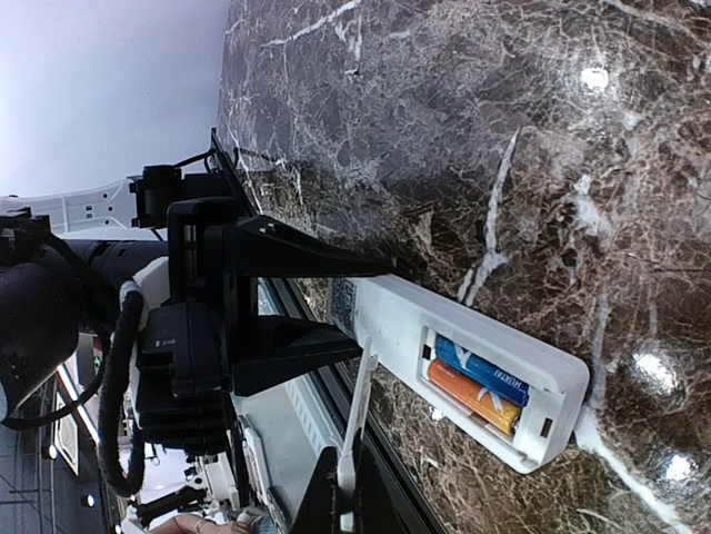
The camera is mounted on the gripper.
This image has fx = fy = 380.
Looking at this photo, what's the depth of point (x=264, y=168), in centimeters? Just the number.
37.6
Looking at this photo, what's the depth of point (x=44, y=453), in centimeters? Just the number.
307.2
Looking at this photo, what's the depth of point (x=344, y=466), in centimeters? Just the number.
8.0
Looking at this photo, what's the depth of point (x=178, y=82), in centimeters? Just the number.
58.9
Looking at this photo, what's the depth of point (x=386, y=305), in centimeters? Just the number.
16.1
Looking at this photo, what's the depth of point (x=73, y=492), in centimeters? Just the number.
319.9
